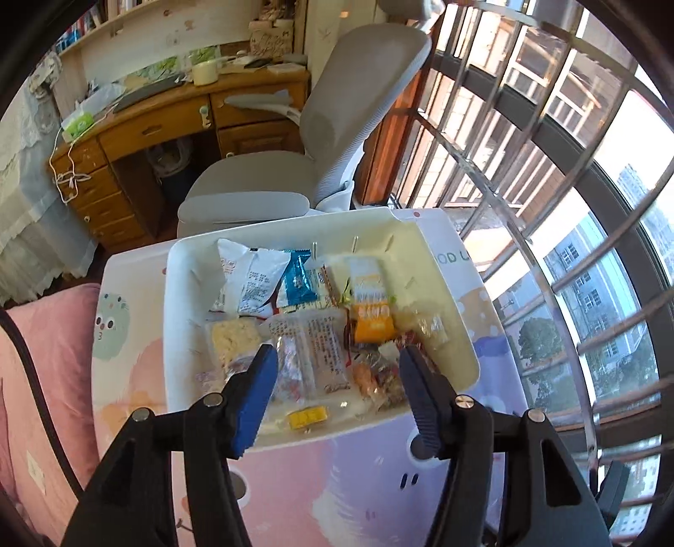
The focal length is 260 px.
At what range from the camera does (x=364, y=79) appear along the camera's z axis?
368 millimetres

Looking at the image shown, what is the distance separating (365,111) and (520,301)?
48.0 centimetres

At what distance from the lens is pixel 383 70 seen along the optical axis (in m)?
0.313

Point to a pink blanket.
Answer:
(68, 372)

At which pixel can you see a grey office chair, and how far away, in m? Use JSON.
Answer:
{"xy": [319, 139], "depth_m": 0.618}

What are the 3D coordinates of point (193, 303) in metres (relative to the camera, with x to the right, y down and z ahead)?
(-0.190, 0.024, 0.310)

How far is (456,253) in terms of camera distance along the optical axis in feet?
1.377

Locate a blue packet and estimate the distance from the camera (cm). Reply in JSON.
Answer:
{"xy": [300, 282], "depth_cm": 32.3}

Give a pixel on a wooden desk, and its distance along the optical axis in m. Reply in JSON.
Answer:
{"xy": [139, 139], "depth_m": 0.648}

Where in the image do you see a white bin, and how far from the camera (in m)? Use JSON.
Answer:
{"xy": [177, 303], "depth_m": 0.261}

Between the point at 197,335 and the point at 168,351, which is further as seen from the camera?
the point at 197,335

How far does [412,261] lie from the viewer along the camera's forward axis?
339 millimetres

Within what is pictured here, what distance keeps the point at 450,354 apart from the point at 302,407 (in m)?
0.177

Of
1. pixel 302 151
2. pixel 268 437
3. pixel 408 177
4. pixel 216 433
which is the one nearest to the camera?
pixel 216 433

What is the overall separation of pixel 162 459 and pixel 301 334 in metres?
0.227

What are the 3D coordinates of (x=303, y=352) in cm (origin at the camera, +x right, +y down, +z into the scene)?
(-3.3, 7.2, 26.9)

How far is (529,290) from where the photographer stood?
41.9 cm

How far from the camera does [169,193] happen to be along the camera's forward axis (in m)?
1.182

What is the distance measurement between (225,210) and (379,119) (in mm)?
294

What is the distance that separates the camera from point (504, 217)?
0.413m

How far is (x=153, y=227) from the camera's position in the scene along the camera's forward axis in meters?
1.109

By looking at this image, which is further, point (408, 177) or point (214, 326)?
point (408, 177)
